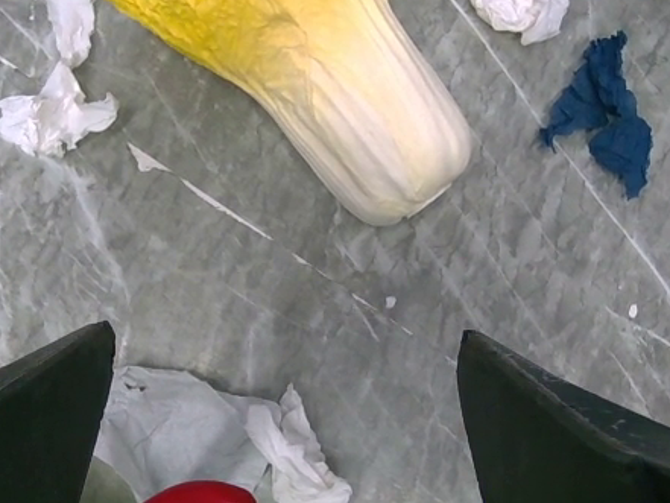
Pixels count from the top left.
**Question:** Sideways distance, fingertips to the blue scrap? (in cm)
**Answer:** 17.4 cm to the right

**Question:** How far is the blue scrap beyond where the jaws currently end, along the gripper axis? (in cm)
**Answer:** 21.9 cm

